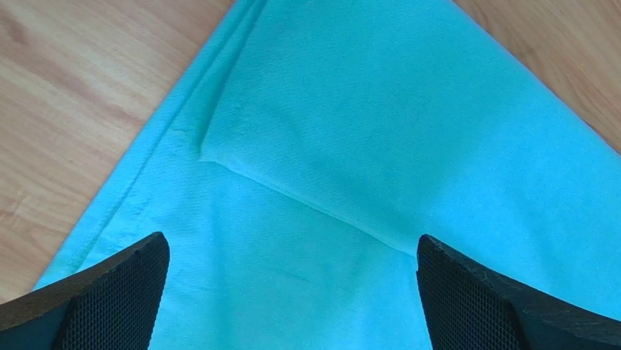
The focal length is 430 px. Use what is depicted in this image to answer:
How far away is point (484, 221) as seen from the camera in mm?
271

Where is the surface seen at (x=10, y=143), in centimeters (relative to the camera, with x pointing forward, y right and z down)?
(20.6, -14.8, -1.6)

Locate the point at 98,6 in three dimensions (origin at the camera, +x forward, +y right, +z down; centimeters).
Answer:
(19.3, -9.6, -7.6)

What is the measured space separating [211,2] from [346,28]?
2.58 inches

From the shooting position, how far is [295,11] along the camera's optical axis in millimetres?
208

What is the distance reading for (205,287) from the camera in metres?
0.254

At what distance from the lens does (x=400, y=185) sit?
250mm

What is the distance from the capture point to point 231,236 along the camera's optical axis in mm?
245

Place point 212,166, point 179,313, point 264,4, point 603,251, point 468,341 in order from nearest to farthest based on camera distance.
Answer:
point 468,341 < point 264,4 < point 212,166 < point 179,313 < point 603,251

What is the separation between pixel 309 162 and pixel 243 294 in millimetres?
92

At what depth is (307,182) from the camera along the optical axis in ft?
0.789

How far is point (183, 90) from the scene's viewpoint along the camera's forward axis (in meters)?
0.212

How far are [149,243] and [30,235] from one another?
14.0cm

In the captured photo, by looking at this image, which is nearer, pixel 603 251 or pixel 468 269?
pixel 468 269

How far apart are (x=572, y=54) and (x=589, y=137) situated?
0.172 ft

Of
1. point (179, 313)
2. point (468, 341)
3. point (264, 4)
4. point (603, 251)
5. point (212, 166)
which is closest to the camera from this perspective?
point (468, 341)

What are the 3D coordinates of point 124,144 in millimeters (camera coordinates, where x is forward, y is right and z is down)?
(216, -95, -15)

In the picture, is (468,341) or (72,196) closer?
(468,341)

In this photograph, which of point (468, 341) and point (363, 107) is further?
point (363, 107)

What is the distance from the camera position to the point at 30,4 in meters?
0.188

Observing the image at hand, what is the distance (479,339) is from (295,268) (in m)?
0.169

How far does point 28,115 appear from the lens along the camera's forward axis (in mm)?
203

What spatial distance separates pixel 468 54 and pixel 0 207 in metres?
0.256
